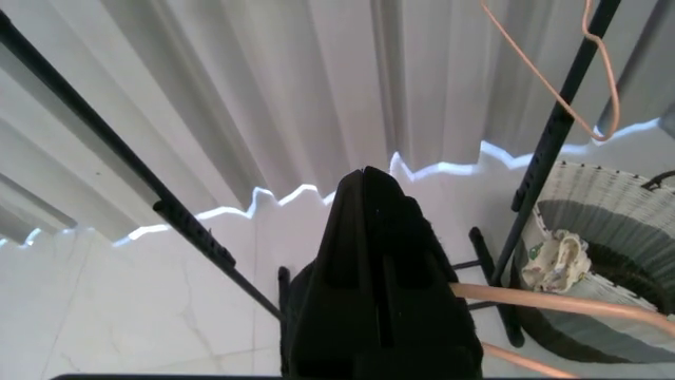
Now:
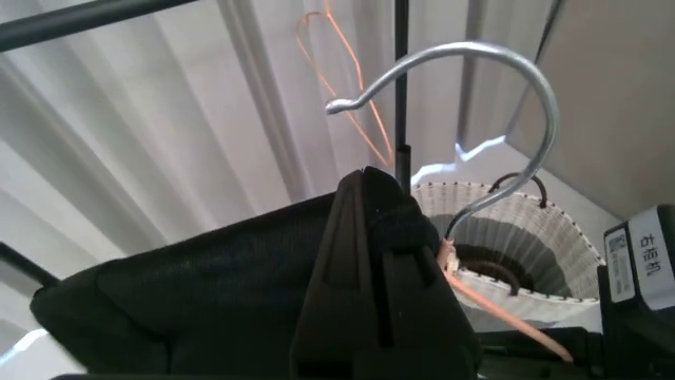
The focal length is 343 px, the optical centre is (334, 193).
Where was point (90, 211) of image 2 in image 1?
[195, 130]
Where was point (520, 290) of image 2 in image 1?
[670, 315]
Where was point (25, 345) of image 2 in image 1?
[136, 236]
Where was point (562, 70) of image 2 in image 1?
out of view
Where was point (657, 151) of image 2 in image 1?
out of view
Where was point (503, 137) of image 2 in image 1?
[656, 121]
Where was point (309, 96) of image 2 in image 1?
[438, 37]
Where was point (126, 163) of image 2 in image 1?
[234, 86]
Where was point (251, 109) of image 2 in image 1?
[370, 44]
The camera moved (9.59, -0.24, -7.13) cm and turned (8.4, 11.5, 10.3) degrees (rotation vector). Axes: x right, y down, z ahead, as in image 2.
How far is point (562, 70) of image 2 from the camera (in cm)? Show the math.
Same point in image 1: out of view, so can't triangulate
Estimated depth ≈ 137.0 cm
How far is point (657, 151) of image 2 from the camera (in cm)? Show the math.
Same point in image 1: out of view, so can't triangulate
Estimated depth ≈ 116.1 cm
